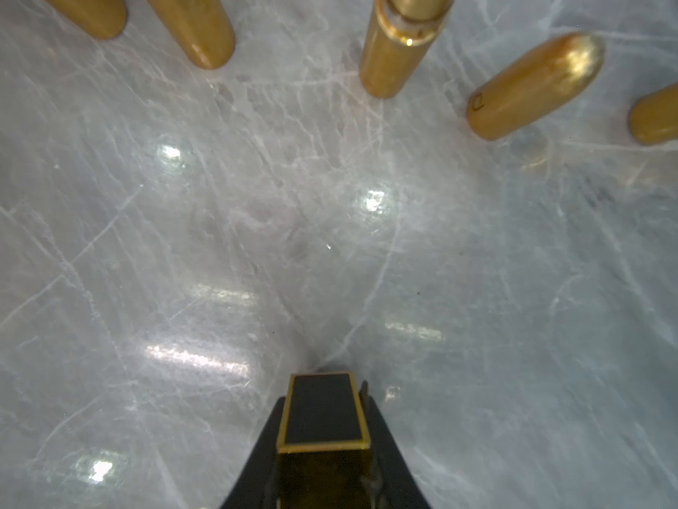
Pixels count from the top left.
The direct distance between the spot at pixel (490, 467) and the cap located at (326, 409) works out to 0.089 metres.
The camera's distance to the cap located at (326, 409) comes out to 0.082 metres.
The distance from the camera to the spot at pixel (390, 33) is 0.074 metres.
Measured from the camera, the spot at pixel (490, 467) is 0.124 metres away.
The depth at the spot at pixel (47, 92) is 0.099 metres.
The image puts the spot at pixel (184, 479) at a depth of 0.115 metres.
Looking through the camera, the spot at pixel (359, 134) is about 0.108 metres away.
